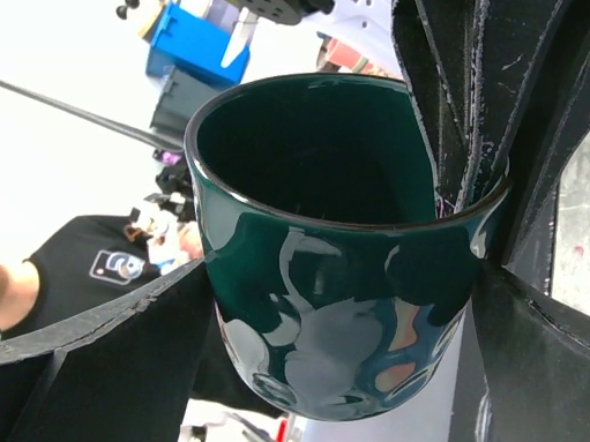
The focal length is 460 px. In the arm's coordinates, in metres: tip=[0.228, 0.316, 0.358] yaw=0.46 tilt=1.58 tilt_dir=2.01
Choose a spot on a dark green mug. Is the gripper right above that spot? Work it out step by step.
Dark green mug: at (341, 282)
Spot straight below the gripper: right of the picture
Gap right in the picture ≈ 0.034 m (measured in the arm's xy plane; from this camera angle, the point appears left of the landing spot)
Gap up in the picture ≈ -0.030 m
Picture right, in the arm's axes = (cos(yaw), sin(yaw)) = (cos(0.46), sin(0.46)) = (0.896, 0.444)
Picture up, in the arm's axes = (-sin(yaw), cos(yaw)) = (-0.444, 0.896)
Move = gap right * picture right + gap up * picture up = 0.034 * (0.896, 0.444) + (-0.030) * (-0.444, 0.896) = (0.044, -0.012) m
New position = tip + move = (0.228, 0.316) + (0.044, -0.012) = (0.272, 0.304) m
Length of the move = sqrt(0.044^2 + (-0.012)^2) = 0.046 m
Lined up (within 0.02 m)? 0.046 >= 0.02, so no
